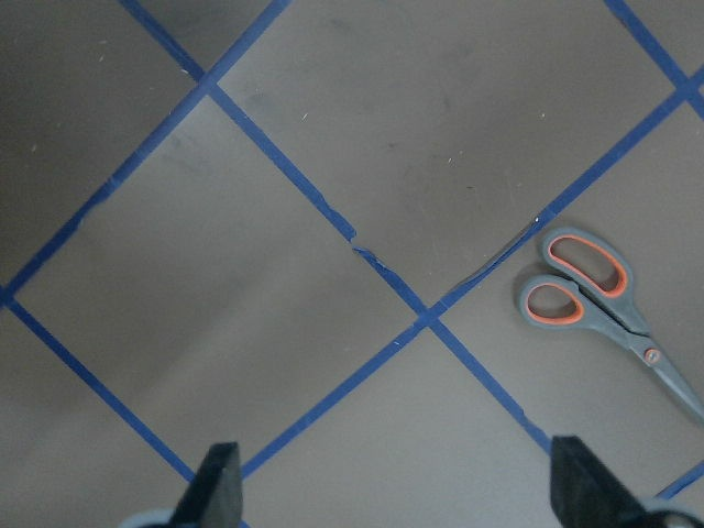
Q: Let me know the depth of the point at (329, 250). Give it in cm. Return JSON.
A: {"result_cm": 38.7}
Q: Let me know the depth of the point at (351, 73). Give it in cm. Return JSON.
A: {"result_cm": 36.2}
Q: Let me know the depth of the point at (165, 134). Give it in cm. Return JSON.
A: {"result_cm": 37.8}
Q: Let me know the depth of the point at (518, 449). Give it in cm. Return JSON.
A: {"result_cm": 40.7}
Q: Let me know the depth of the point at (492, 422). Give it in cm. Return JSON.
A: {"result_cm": 40.5}
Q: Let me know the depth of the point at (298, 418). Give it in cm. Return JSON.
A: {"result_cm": 41.4}
